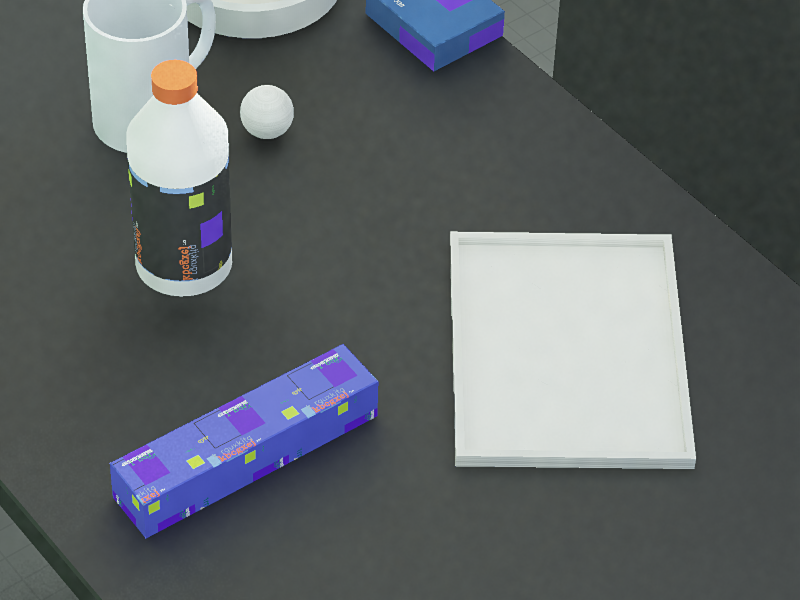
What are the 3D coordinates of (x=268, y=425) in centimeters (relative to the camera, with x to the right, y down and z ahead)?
(-8.6, 8.2, 163.4)

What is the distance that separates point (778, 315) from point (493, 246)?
20.8cm

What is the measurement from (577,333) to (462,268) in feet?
0.326

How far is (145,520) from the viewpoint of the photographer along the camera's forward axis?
1.601 m

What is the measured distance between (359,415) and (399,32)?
0.390 metres

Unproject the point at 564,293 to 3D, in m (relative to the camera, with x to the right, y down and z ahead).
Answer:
(0.116, -0.005, 1.768)

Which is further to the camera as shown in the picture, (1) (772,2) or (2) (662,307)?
(1) (772,2)

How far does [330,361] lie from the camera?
5.491 feet

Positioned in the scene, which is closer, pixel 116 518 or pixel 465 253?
pixel 116 518

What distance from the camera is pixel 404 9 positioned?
193.6 cm

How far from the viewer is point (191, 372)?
1713 mm

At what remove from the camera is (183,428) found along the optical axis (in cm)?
163.1

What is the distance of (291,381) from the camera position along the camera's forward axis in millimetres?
1661

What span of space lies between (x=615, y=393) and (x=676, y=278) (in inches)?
4.82

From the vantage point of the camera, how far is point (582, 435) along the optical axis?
168.0 cm

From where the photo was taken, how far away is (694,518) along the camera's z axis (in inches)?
64.49

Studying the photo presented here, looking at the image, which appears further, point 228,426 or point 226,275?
point 226,275
